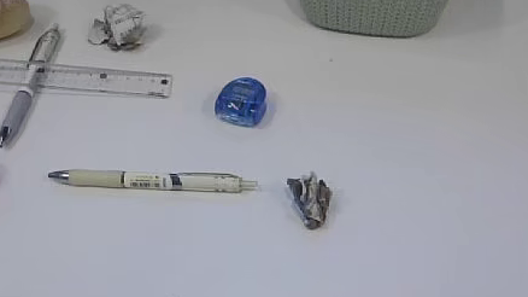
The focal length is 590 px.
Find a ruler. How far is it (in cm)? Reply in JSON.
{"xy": [6, 71], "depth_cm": 49.8}
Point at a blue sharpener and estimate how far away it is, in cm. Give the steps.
Position in the image: (239, 105)
Edges: (216, 102), (265, 102)
Size in pixels = 265 - 216 = 49 px
True size ≈ 3.8 cm
Depth = focal length × true size / size in pixels = 590 × 3.8 / 49 = 45.8 cm
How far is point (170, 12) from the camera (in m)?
0.56
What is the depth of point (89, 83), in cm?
49.0
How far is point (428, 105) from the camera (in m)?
0.48
